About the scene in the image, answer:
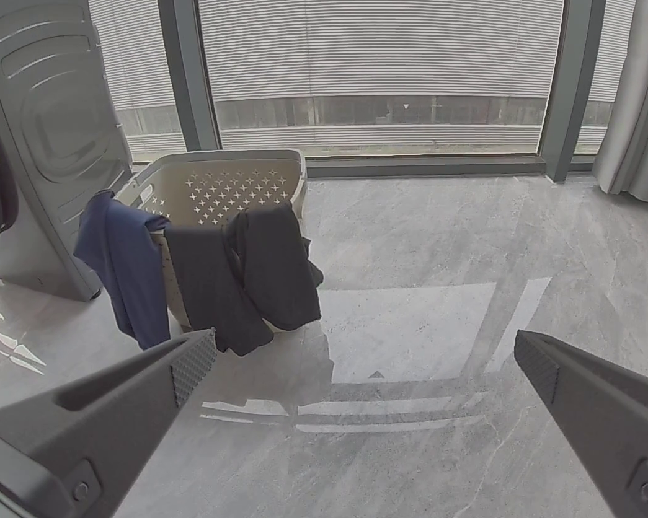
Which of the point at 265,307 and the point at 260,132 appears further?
the point at 260,132

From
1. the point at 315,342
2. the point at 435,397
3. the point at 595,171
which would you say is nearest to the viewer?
the point at 435,397

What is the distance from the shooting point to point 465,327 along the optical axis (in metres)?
0.73

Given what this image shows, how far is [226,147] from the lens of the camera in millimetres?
1315

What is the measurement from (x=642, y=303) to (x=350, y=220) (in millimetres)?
919

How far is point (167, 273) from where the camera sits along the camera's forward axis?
0.61m

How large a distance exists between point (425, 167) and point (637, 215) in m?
0.89

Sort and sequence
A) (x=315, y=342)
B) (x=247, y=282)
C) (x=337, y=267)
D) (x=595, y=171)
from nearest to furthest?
(x=247, y=282), (x=315, y=342), (x=337, y=267), (x=595, y=171)

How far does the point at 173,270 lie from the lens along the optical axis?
57.6 cm

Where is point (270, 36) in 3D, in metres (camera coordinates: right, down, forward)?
(-0.214, -0.790, 0.986)

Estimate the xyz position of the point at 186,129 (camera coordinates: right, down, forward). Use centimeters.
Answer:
(-52.5, -46.0, 110.0)

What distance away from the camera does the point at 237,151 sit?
2.307 feet

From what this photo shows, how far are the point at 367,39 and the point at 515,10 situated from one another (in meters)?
0.59

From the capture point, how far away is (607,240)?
2.782 feet

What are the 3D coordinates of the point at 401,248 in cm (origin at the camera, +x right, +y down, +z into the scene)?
(22.7, -2.6, 94.5)

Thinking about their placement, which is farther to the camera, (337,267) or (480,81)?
(480,81)

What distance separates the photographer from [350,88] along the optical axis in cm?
110.3

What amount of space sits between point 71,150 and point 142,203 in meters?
0.29

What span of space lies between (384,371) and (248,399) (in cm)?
27.8

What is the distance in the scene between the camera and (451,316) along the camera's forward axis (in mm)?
753

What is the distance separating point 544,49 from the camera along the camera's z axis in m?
0.90

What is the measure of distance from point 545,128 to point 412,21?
74.4cm

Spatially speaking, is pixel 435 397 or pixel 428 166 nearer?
pixel 435 397
